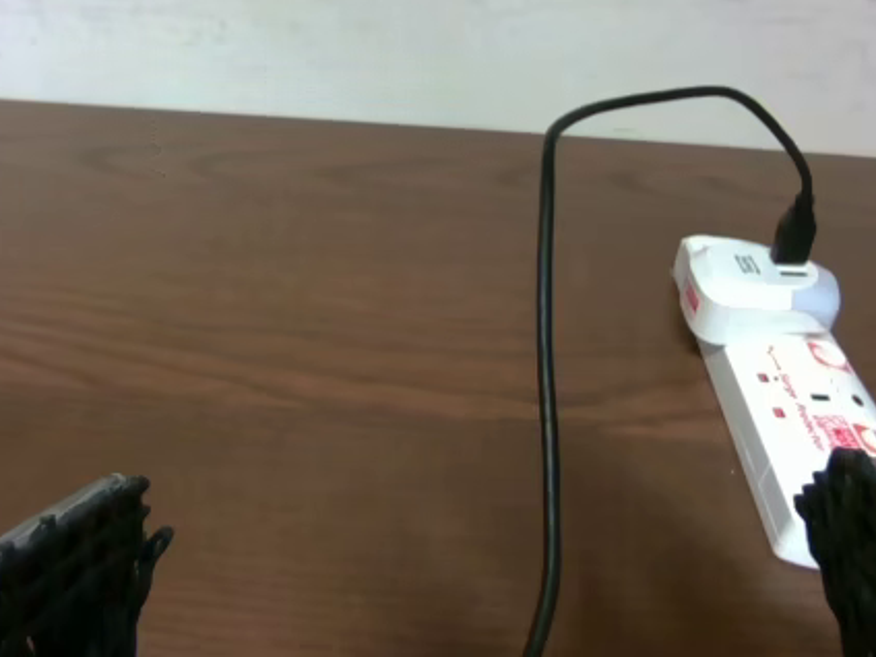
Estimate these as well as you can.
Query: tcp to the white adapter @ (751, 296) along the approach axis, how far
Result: 210 mm.
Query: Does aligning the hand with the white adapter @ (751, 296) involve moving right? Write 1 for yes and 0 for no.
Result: 1
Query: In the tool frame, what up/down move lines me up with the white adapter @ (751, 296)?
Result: Down: 64 mm.
